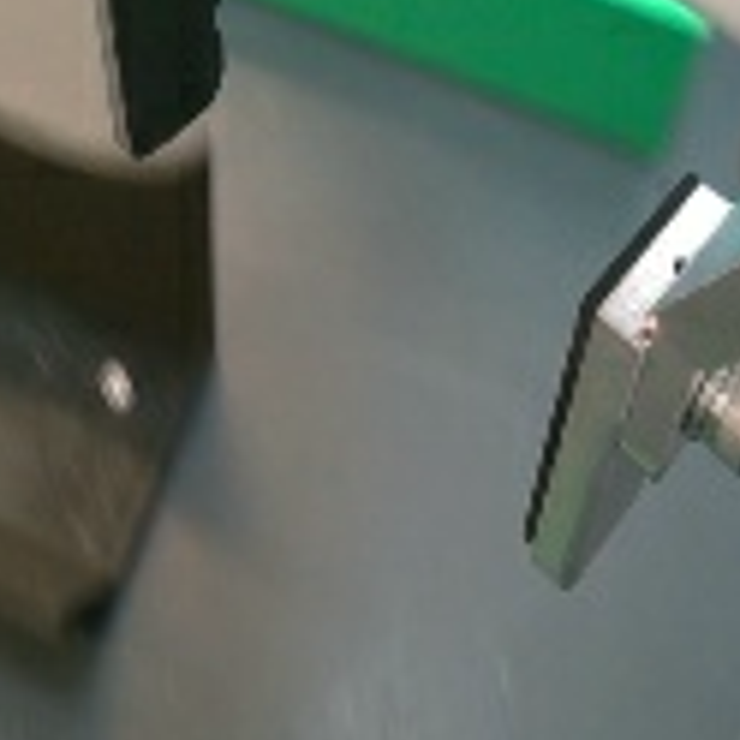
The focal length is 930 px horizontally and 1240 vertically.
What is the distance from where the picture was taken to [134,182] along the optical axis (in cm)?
28.0

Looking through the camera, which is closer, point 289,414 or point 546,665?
point 546,665

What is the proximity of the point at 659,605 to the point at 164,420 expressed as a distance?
16.7 cm

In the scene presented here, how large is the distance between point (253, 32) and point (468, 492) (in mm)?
190

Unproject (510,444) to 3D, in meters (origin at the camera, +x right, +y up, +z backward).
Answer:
(0.048, -0.020, -0.324)

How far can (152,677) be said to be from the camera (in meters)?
0.269

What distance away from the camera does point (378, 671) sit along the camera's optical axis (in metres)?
0.280

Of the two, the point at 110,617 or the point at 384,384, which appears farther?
the point at 384,384

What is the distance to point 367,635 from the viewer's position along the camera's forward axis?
28.4cm

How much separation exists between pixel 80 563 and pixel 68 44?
0.641 feet

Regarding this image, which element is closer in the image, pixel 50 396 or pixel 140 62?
pixel 140 62

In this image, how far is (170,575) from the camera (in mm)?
285

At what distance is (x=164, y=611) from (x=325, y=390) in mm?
83

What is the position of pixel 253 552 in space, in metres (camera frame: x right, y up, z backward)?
(-0.037, -0.044, -0.293)

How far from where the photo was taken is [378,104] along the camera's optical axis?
0.397 meters

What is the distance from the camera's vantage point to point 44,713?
260 mm

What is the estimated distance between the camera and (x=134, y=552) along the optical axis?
0.287 metres

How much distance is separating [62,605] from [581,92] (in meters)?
0.262

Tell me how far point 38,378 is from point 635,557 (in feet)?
0.665

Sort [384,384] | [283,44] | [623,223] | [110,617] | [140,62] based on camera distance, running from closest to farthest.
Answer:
[140,62], [110,617], [384,384], [623,223], [283,44]

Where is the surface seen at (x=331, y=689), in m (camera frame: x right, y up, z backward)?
(-0.012, -0.072, -0.275)

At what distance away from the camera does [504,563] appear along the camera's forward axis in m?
0.302

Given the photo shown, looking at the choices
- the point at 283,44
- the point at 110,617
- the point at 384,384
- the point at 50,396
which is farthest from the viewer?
the point at 283,44
